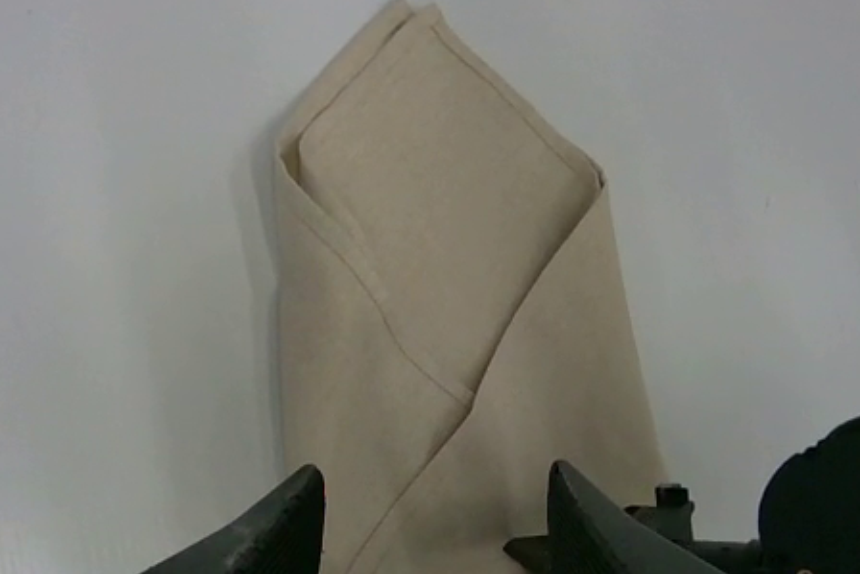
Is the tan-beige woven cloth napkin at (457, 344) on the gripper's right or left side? right
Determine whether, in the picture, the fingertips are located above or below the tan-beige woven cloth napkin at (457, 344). below
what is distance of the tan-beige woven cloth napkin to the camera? ~0.419 metres
